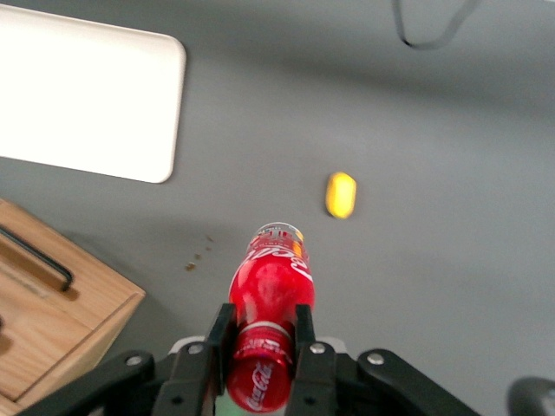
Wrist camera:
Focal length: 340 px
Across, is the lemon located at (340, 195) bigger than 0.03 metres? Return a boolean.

True

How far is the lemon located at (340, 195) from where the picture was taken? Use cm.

60.0 centimetres.

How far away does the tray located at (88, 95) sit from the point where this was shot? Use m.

0.617 metres.

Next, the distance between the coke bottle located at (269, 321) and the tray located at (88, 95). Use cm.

64.6 centimetres.

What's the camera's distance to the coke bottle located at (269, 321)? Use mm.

144 millimetres.

